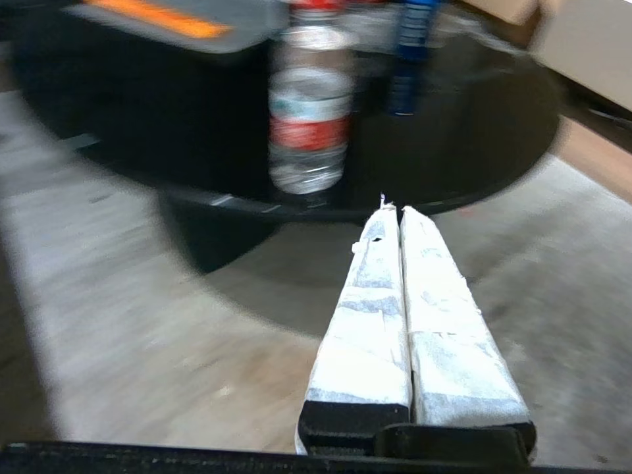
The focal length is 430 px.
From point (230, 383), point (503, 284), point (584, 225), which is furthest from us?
point (584, 225)

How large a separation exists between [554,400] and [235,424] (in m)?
0.600

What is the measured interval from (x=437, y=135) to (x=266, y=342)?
49.7cm

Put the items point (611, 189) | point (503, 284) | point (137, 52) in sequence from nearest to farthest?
point (137, 52) → point (503, 284) → point (611, 189)

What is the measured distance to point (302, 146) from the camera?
0.436 m

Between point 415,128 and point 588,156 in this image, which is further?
point 588,156

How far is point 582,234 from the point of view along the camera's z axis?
1.127m

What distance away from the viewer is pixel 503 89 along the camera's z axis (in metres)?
0.723

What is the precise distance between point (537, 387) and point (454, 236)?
1.329ft

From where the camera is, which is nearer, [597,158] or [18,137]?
[18,137]

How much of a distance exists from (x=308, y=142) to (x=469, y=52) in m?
0.549

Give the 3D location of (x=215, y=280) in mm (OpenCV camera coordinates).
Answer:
(-210, 92, 924)

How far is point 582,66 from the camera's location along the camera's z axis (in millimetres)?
1538

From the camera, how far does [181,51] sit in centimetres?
69.4

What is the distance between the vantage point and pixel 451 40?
2.735 feet

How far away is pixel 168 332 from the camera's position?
83.3cm

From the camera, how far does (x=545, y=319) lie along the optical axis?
916mm

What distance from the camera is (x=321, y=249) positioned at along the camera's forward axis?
3.300 feet

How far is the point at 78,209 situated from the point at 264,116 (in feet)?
2.117

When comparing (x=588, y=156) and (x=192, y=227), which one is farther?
(x=588, y=156)

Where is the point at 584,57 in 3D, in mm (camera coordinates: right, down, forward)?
(1008, -675, 1517)

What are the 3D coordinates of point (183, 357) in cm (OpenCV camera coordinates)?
(-24.0, 22.1, 80.2)

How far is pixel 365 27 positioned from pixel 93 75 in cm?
43.5
